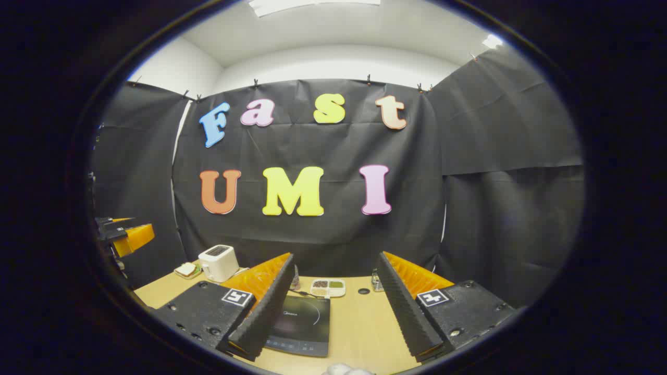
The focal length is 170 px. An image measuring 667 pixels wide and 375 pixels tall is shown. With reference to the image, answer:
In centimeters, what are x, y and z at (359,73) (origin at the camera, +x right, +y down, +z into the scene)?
(19.7, -105.5, 100.5)

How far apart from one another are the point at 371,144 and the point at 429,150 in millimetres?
375

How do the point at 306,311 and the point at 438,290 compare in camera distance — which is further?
the point at 306,311

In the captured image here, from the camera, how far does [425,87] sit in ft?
3.192

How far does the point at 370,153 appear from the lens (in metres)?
0.925

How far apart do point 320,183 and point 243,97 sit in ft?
3.165

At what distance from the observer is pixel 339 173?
35.85 inches

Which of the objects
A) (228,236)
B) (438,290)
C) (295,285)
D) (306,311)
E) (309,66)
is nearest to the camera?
(438,290)

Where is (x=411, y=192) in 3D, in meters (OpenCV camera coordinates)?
(0.443, 0.009, 0.894)

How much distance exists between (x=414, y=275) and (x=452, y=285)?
3.4cm

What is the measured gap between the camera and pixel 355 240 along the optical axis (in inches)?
34.76

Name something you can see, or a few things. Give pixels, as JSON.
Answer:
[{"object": "table", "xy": [359, 323]}]

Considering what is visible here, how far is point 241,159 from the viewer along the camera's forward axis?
0.898 m

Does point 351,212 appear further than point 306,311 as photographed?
Yes

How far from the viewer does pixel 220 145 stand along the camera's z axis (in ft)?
2.930

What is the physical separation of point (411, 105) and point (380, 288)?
125.9cm

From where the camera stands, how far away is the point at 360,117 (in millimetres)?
954

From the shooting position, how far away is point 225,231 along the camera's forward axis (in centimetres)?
85.6
